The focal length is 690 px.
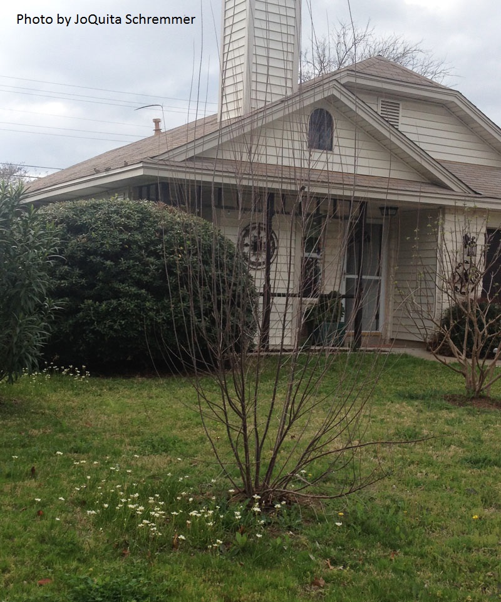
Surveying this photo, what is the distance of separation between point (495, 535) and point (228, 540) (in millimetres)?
1814

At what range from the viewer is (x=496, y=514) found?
512 cm

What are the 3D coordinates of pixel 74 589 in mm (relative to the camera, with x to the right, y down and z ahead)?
(-891, 1457, 3498)

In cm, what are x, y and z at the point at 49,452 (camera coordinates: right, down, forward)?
(-179, 135, 616)

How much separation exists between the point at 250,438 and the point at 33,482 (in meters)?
2.35

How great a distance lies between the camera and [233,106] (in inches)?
540

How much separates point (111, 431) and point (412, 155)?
31.3ft

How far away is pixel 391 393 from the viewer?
9.96 meters

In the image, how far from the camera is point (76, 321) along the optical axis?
1009cm

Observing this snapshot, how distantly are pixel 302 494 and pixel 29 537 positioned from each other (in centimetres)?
182

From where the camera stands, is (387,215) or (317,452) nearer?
(317,452)

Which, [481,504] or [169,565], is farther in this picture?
[481,504]

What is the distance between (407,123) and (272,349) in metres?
12.1

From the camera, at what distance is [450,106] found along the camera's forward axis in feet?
55.8

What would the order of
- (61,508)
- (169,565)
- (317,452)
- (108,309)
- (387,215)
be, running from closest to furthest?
(169,565) < (61,508) < (317,452) < (108,309) < (387,215)

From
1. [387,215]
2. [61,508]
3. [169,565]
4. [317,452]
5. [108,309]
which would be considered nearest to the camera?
[169,565]

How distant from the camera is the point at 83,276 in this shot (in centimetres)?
1034

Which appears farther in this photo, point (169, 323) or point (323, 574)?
point (169, 323)

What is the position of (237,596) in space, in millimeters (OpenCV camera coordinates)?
(-72, 1582, 3701)

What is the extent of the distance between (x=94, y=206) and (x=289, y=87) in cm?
447

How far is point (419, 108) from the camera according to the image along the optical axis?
1694cm

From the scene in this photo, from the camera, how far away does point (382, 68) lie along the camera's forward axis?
58.4 feet

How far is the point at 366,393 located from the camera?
943 centimetres
